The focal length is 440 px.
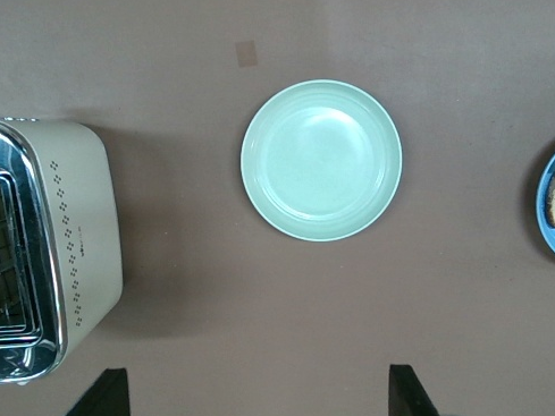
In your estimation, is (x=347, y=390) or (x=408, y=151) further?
(x=347, y=390)

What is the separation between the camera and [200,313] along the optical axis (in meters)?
0.601

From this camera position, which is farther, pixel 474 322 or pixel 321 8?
pixel 474 322

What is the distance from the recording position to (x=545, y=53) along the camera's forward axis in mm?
540

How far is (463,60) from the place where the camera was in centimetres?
54.1

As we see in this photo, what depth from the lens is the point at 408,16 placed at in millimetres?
532

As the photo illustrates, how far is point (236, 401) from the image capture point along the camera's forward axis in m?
0.625

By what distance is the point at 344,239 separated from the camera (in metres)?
0.583

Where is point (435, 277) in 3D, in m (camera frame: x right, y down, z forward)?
(0.215, 0.094, 0.592)

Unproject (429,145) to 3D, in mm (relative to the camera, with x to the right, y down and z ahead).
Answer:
(196, -80, 561)

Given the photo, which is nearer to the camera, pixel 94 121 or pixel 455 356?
pixel 94 121

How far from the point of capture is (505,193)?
0.572 m

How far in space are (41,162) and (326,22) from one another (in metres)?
0.355

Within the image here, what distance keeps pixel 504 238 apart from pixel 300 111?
0.324 meters

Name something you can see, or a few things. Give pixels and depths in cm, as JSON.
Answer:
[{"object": "toaster", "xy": [72, 240], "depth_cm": 43.7}]

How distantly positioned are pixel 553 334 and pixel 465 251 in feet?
0.606

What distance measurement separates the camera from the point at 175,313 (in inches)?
23.65

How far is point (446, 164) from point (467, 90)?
0.318 feet
